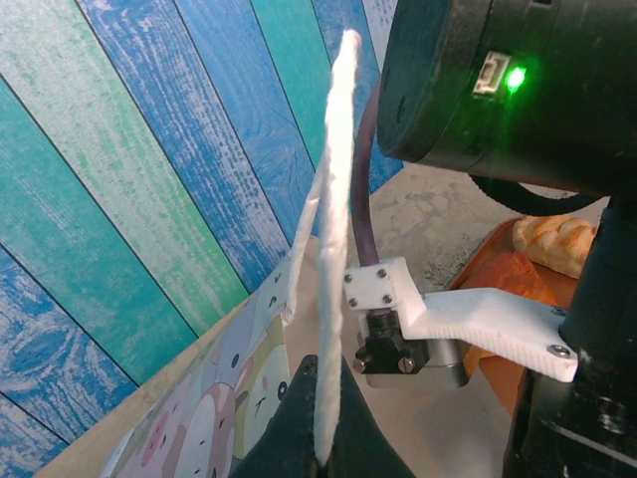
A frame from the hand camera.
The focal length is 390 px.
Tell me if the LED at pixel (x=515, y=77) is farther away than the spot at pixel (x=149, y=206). no
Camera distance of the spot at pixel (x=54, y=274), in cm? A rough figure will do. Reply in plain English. Along the camera's viewing axis, the spot at pixel (x=54, y=274) is 42 centimetres out.
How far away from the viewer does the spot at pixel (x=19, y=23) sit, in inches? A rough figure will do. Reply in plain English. Along the camera's viewing axis, the spot at pixel (x=19, y=23) is 14 inches out.
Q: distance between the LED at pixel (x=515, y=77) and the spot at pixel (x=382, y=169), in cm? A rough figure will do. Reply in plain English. Straight-line distance, the LED at pixel (x=515, y=77) to the spot at pixel (x=382, y=169): 65 centimetres.
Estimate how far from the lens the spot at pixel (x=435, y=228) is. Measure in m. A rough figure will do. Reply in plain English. The spot at pixel (x=435, y=228) sits 0.55 metres from the camera.
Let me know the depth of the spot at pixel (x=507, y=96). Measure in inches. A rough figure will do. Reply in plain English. The z-distance from the camera to the spot at pixel (x=507, y=96) is 3 inches.
